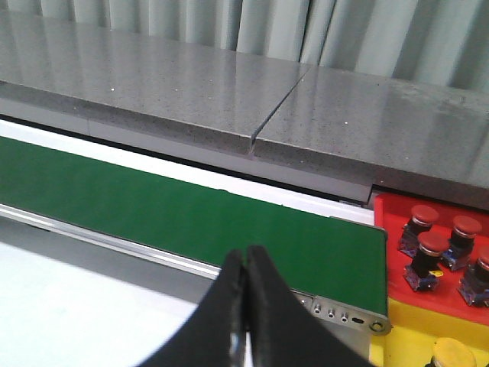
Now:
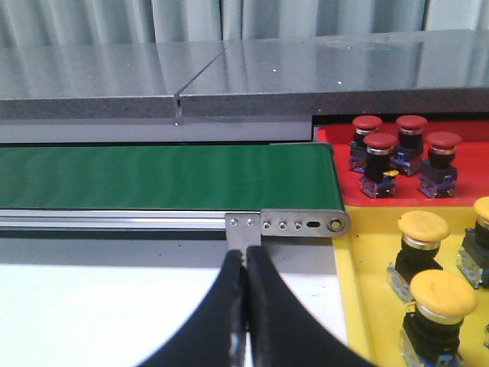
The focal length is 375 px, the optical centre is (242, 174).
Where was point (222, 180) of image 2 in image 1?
[285, 250]
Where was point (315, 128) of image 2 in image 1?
[374, 193]
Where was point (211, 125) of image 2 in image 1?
[277, 168]
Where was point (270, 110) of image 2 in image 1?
[335, 170]
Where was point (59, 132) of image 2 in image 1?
[143, 140]
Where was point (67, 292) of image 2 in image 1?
[142, 315]
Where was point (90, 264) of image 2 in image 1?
[161, 292]
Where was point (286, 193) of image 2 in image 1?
[339, 282]
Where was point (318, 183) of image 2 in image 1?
[369, 278]
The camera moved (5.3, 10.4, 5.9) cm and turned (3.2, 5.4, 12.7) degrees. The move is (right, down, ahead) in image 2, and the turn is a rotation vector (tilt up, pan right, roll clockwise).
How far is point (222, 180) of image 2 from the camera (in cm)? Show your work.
In image 1: (285, 250)
Lens distortion: small
Without the rotation = (285, 250) rotated by (-3.2, -5.4, -12.7) degrees = (268, 264)
Shift in y = 264 - 180 = 84 px
Pixels from centre = 264 - 174 = 90 px
Depth = (focal length * move down - pixels from centre * move ahead) / shift = (375 * 10.4 - 90 * 5.9) / 84 = (3900 - 531) / 84 = 3369 / 84 = 40.1 cm
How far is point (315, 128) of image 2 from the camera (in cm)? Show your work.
In image 1: (374, 193)
Lens distortion: small
Without the rotation = (374, 193) rotated by (-3.2, -5.4, -12.7) degrees = (339, 188)
Shift in y = 188 - 128 = 60 px
Pixels from centre = 188 - 174 = 14 px
Depth = (focal length * move down - pixels from centre * move ahead) / shift = (375 * 10.4 - 14 * 5.9) / 60 = (3900 - 82.6) / 60 = 3817.4 / 60 = 63.6 cm
